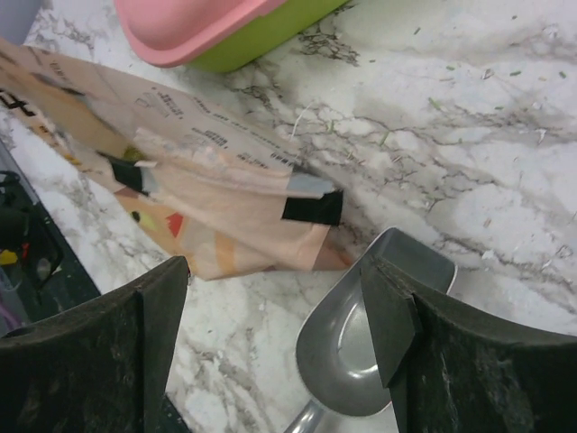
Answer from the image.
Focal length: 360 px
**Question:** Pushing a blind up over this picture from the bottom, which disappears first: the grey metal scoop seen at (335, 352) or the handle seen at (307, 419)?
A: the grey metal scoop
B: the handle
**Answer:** B

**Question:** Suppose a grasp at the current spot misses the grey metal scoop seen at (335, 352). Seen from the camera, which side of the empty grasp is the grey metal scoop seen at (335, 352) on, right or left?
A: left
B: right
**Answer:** B

